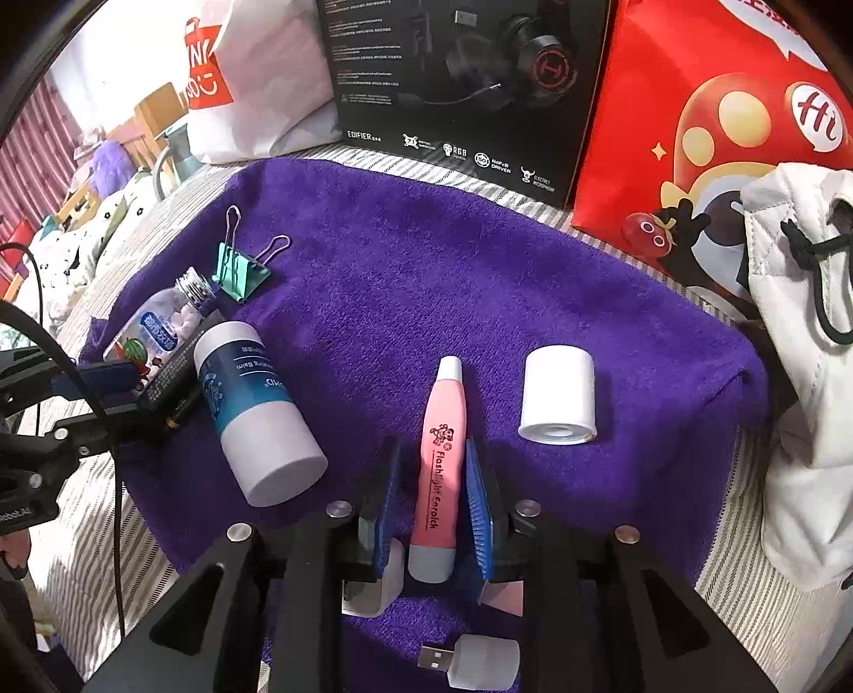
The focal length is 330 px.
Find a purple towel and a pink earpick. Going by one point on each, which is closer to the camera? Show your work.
Purple towel: pixel (480, 277), depth ≈ 15.7 cm
Pink earpick: pixel (439, 469), depth ≈ 11.0 cm
Compare the depths: 11.0 < 15.7
Closer to the camera: pink earpick
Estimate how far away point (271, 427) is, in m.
0.100
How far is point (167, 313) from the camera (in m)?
0.133
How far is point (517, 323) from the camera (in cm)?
14.7
